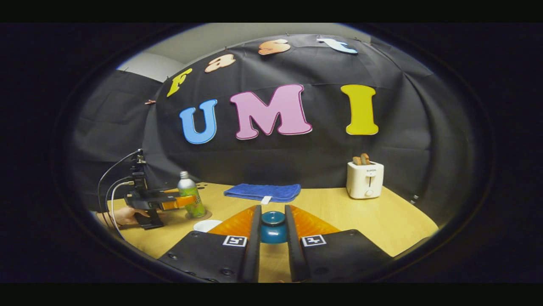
Prompt: Where along the depth axis is the spot at <278, 84>, counting from the camera? (in centimeters) Number only.
Response: 46.4

Prompt: Where along the depth axis is the spot at <163, 159>, counting from the camera? (in centimeters) Number only.
Response: 76.5

Prompt: Where along the depth axis is the spot at <334, 213>, counting from the camera? (in centimeters) Number only.
Response: 34.0

Prompt: Where along the depth axis is the spot at <297, 81>, counting from the camera? (in centimeters) Number only.
Response: 43.4

Prompt: Where along the depth axis is the spot at <317, 243>, counting from the camera? (in centimeters) Number only.
Response: 6.1

Prompt: Where along the depth axis is the spot at <377, 177>, counting from the camera? (in centimeters) Number only.
Response: 33.6

